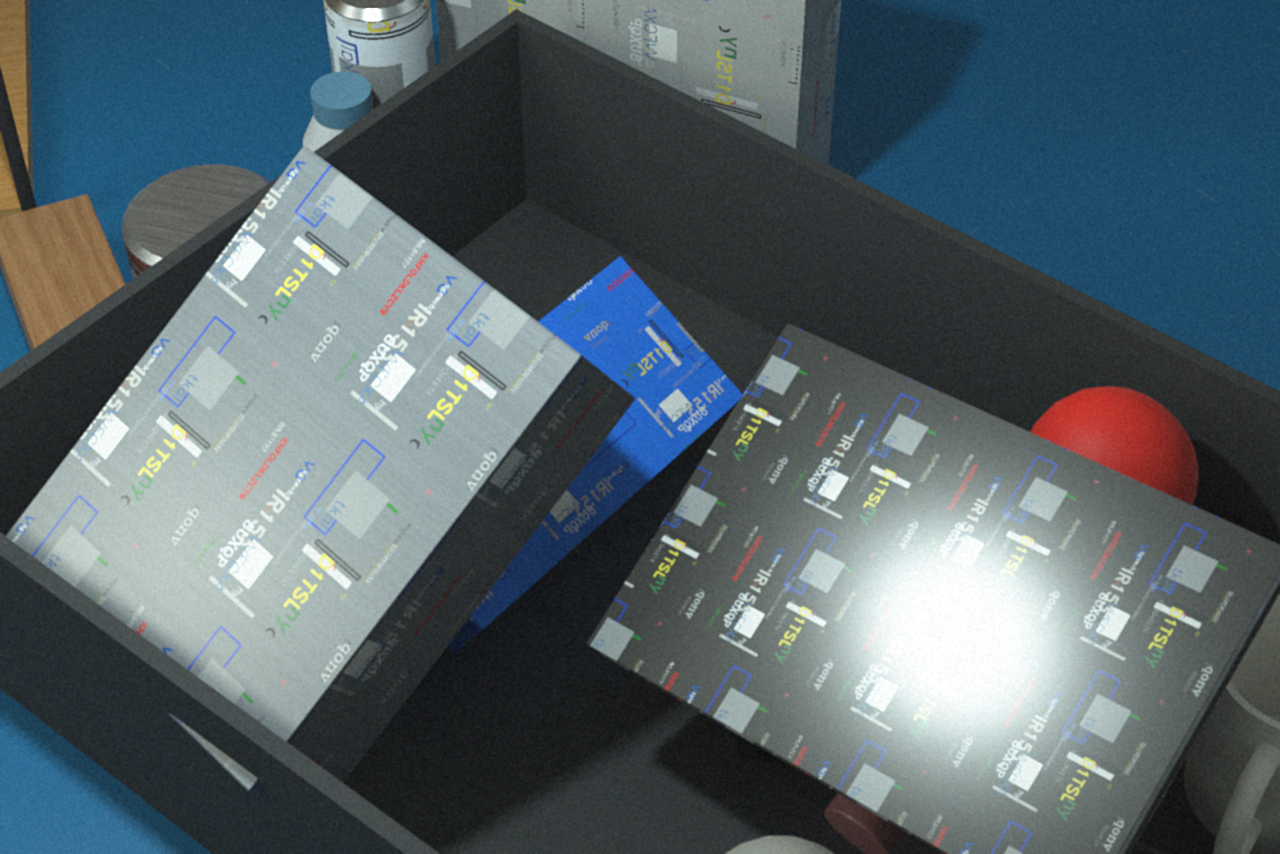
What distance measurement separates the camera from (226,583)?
87.2cm

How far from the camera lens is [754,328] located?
1142mm

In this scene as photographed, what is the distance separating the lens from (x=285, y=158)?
1.24m

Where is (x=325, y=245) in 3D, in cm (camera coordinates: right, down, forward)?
(-12.6, -7.3, 89.8)

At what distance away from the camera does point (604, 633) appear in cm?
90.3

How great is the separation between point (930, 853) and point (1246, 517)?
213 mm

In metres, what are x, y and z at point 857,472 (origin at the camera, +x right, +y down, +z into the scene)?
(0.086, 0.018, 0.888)

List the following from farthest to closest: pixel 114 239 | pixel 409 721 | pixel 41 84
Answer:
pixel 41 84
pixel 114 239
pixel 409 721

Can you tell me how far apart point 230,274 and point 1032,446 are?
32.9cm

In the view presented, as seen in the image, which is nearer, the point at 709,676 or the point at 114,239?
the point at 709,676

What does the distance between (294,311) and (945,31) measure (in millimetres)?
562

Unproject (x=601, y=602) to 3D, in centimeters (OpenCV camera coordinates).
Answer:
(-1.8, 8.0, 101.9)

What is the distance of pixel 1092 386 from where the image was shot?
1.01 m

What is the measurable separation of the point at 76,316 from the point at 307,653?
12.73 inches

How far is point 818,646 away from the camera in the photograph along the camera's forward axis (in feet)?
2.83

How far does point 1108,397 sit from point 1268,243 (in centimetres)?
30.1

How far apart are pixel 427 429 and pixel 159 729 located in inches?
6.39

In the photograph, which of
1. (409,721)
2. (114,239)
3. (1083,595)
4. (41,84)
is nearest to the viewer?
(1083,595)

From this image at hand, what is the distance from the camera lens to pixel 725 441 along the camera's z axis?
91.7 cm

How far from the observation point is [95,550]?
0.90 m

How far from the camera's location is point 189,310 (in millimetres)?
913

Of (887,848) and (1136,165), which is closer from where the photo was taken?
(887,848)
